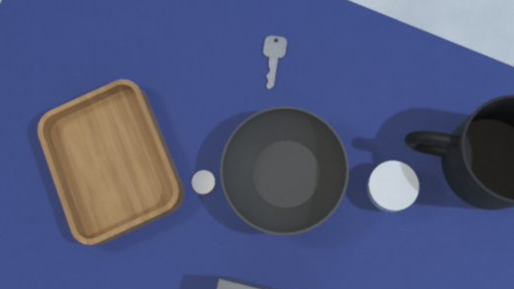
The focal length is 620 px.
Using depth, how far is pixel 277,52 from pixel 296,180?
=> around 11.7cm
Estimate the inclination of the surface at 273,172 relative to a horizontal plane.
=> around 0 degrees
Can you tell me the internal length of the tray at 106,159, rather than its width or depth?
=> around 11.5cm
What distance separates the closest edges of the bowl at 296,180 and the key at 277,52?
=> around 3.5cm
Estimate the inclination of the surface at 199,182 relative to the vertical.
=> around 90 degrees
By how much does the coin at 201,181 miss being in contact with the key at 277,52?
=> around 9.0cm
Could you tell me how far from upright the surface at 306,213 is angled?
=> around 41 degrees
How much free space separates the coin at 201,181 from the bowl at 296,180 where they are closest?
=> around 2.3cm
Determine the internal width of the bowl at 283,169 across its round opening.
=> around 10.1cm
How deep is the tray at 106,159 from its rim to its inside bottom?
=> around 1.7cm
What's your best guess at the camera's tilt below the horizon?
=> around 79 degrees
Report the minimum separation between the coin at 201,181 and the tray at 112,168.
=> around 0.8cm
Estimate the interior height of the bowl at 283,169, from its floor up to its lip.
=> around 3.2cm
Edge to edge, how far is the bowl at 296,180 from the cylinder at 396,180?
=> around 1.8cm
